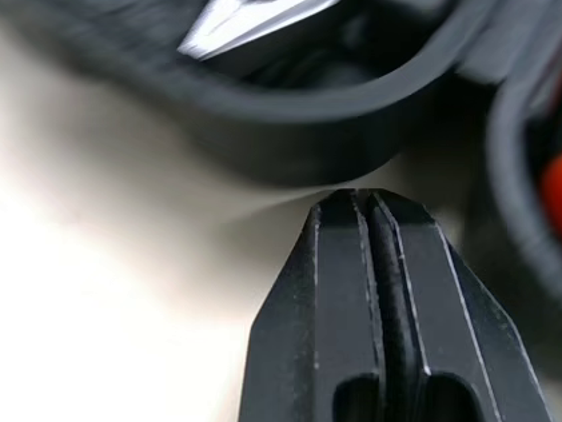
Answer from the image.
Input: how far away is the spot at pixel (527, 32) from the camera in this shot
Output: 8.0 centimetres
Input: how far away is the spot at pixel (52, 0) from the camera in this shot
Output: 8.3 centimetres
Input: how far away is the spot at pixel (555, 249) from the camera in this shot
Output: 6.5 centimetres
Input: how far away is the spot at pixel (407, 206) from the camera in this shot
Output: 7.9 centimetres
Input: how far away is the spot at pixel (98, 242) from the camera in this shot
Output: 10.0 centimetres
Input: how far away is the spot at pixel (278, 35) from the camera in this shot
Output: 8.5 centimetres
